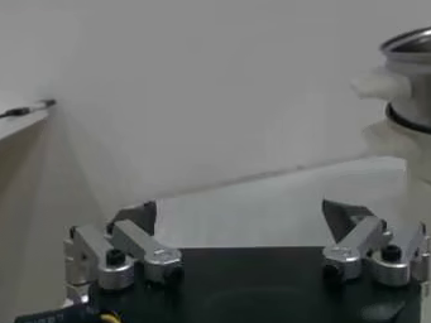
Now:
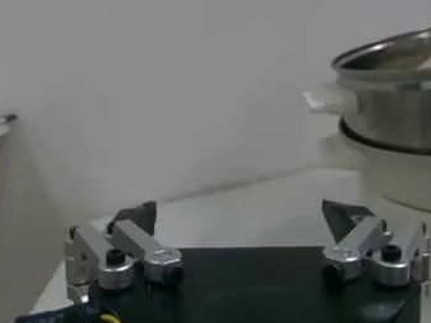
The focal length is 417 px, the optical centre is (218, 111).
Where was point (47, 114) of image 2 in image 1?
[85, 99]
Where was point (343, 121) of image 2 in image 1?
[390, 107]
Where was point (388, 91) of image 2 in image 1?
out of view
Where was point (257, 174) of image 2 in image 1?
[293, 164]
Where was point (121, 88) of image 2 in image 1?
[158, 75]
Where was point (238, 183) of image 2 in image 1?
[273, 172]
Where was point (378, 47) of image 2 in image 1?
[428, 32]
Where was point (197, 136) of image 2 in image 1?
[233, 124]
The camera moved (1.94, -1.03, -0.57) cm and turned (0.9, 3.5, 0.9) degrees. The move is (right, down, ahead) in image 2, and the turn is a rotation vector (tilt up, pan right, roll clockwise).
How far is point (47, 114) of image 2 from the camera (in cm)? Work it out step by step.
Same point in image 1: (85, 99)
Lens distortion: small
Without the rotation = (85, 99) rotated by (-0.9, -3.5, -0.9) degrees = (56, 108)
Disparity in x = 56 − 47 = 9 px, too small to triangulate
Estimated depth ≈ 73.7 cm
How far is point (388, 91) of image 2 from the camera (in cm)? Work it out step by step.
Same point in image 1: out of view, so can't triangulate
Estimated depth ≈ 35.2 cm
